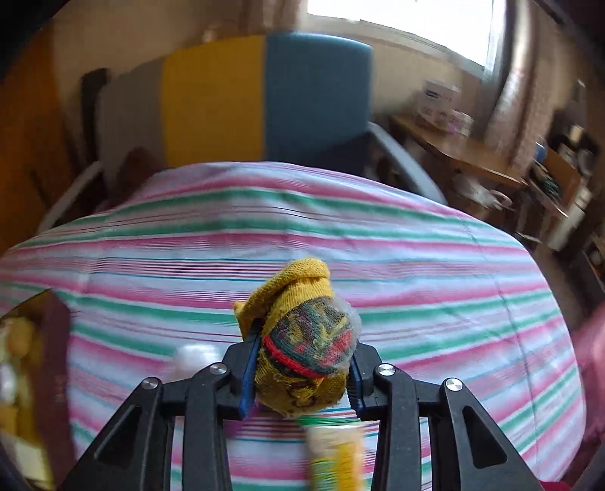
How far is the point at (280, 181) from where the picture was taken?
In this image, the depth of the point at (280, 181) is roughly 0.33 meters.

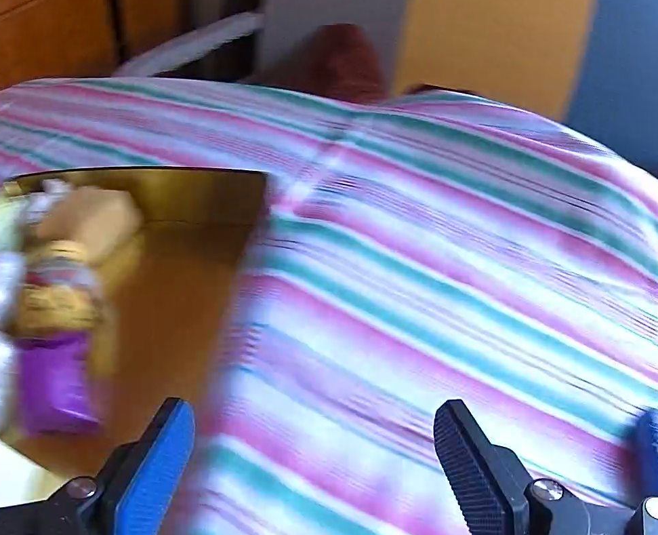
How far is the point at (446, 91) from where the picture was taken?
In this image, the depth of the point at (446, 91) is roughly 0.48 meters.

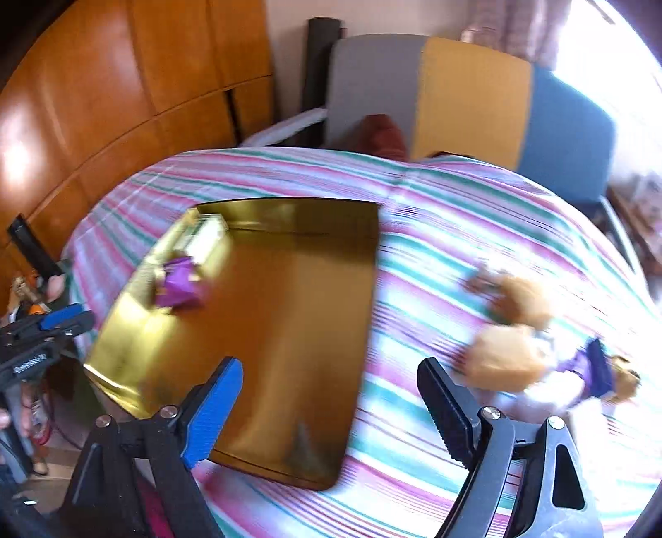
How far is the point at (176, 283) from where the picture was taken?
In this image, the depth of the point at (176, 283) is roughly 0.26 meters.

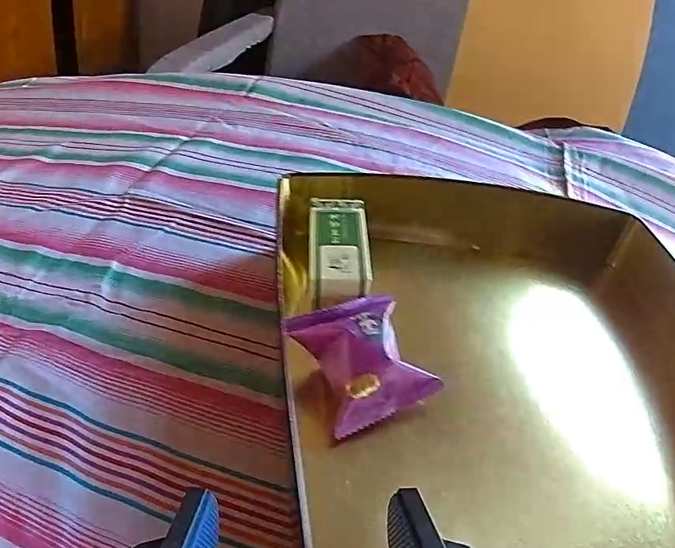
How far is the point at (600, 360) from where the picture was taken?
In this image, the depth of the point at (600, 360) is roughly 0.28 meters.

